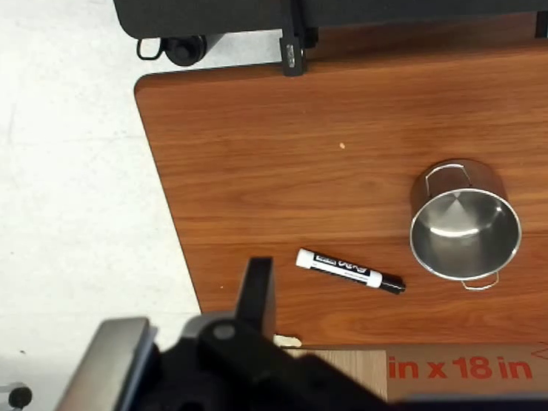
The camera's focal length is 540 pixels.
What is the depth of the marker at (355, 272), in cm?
58.3
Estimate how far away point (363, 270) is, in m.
0.584
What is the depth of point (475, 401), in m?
0.096
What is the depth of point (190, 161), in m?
0.541
